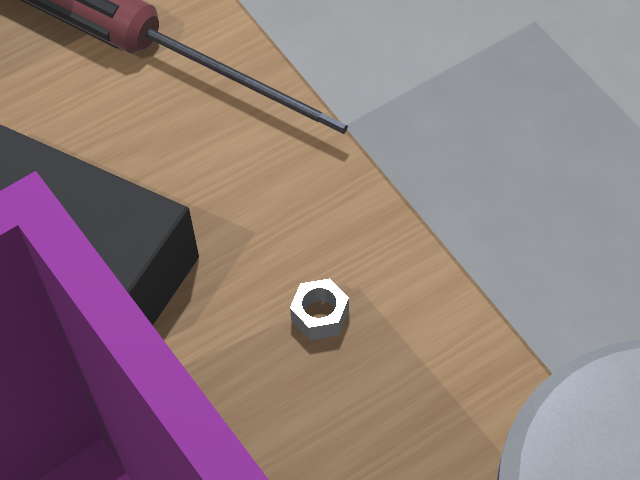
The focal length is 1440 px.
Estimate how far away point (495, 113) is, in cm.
147.2
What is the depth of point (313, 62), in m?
1.52
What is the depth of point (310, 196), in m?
0.48
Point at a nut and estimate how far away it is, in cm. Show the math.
Position in the image: (314, 295)
Edge pixels: (291, 314), (348, 304)
Apparent size = sqrt((348 - 291)^2 + (314 - 304)^2) = 58 px
Real size: about 1.8 cm
Depth = focal length * real size / apparent size = 1440 * 1.8 / 58 = 44.7 cm
